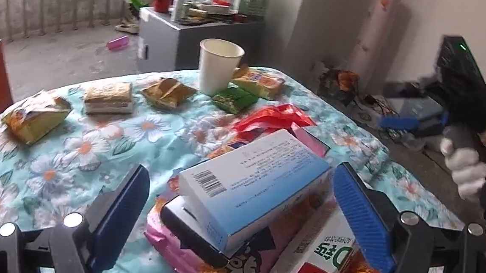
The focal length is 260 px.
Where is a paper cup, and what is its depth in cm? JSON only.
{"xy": [219, 64], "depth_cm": 40.6}
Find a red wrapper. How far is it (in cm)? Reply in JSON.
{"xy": [275, 119], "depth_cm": 33.0}
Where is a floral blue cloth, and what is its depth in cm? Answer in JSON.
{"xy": [80, 151], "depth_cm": 26.0}
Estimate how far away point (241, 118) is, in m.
0.40
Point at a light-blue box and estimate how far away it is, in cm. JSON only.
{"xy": [254, 185], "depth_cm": 20.5}
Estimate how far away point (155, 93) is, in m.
0.38
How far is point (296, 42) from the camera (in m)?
1.48
